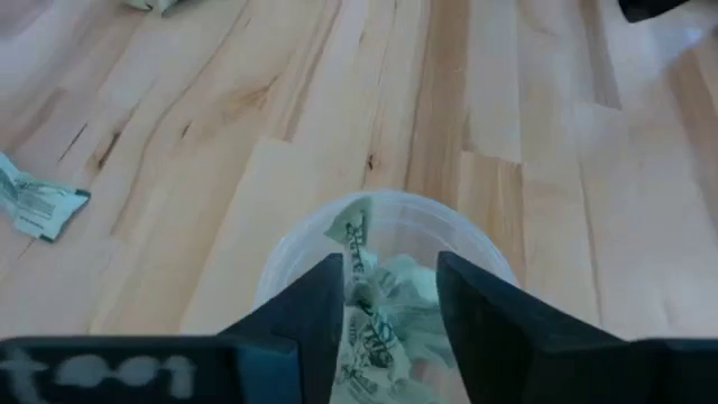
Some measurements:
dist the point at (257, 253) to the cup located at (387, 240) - 7.2 centimeters
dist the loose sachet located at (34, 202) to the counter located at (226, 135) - 10.4 centimeters
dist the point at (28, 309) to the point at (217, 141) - 12.4 centimeters
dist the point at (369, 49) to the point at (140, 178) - 18.7 centimeters
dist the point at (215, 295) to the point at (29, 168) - 13.1 centimeters
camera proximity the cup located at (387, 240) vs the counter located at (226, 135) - The cup
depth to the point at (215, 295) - 18.3 centimeters
